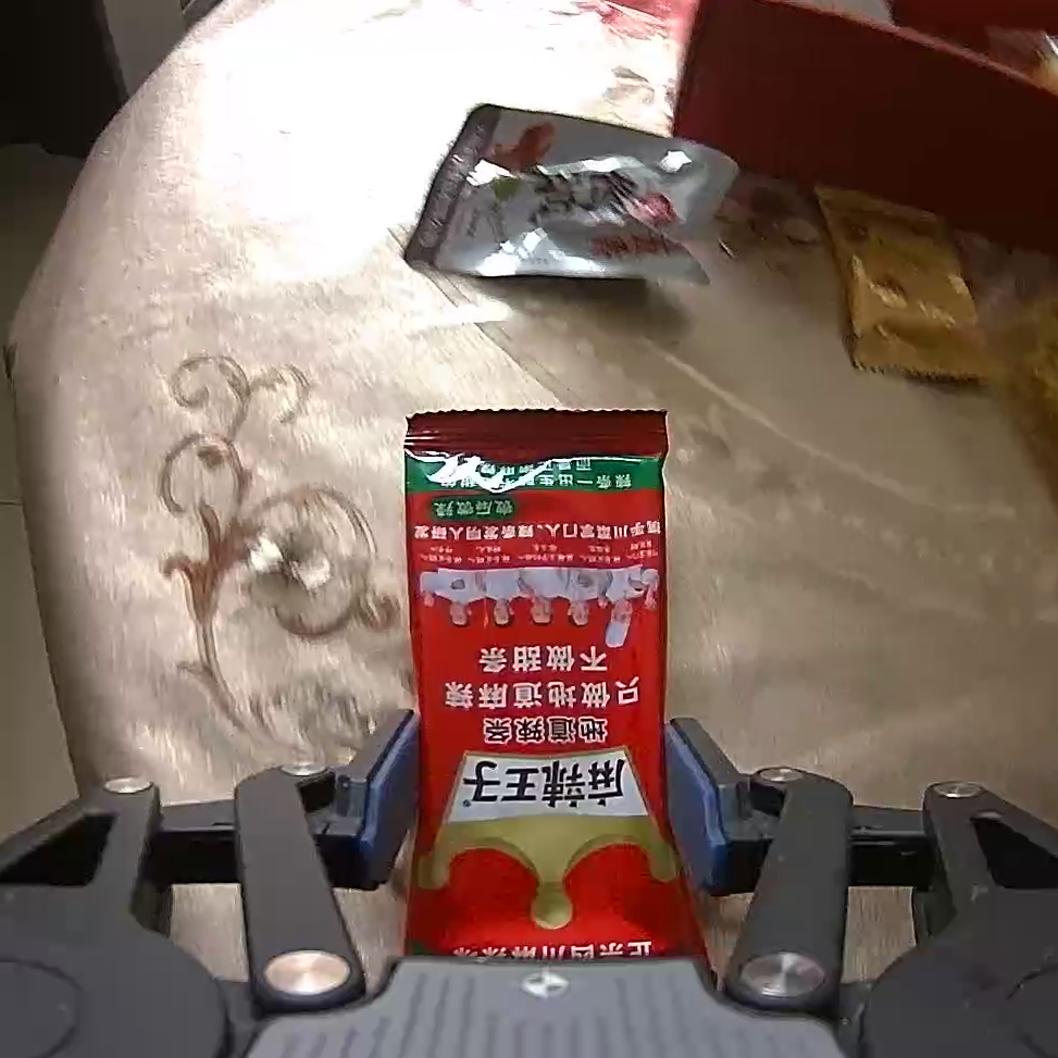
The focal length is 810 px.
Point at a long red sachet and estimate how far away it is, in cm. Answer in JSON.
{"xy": [536, 660], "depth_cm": 14.3}
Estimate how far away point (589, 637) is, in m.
0.14
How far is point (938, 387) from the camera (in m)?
0.21
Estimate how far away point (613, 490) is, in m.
0.15
